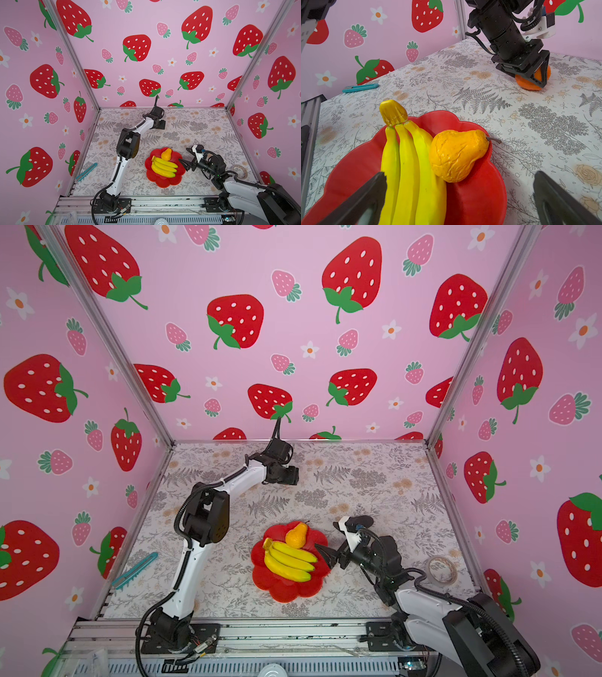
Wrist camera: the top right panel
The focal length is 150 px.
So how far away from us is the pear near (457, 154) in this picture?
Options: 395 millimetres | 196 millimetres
196 millimetres
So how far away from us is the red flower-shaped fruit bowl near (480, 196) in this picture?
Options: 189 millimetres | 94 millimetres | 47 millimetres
189 millimetres
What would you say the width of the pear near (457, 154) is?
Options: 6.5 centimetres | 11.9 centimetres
6.5 centimetres
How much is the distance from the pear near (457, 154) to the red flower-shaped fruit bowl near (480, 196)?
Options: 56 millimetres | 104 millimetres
56 millimetres
